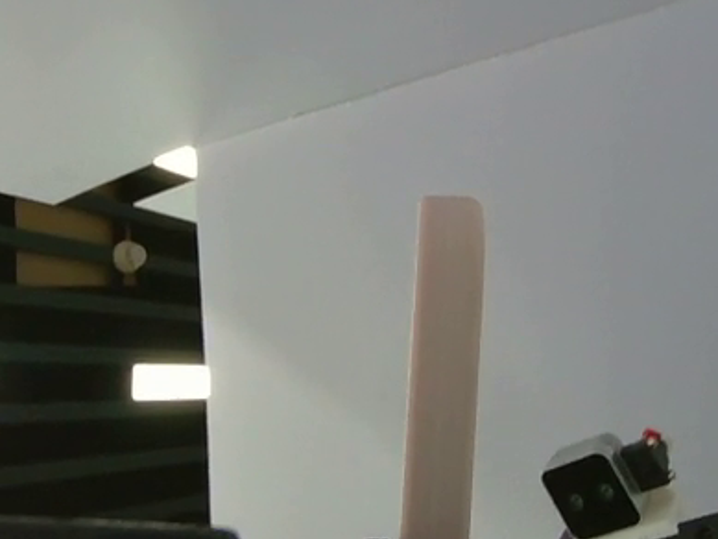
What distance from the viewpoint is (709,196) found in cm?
52.7

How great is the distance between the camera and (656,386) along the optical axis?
0.541 m

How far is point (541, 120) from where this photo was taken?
0.591 meters

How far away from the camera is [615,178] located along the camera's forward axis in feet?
1.839
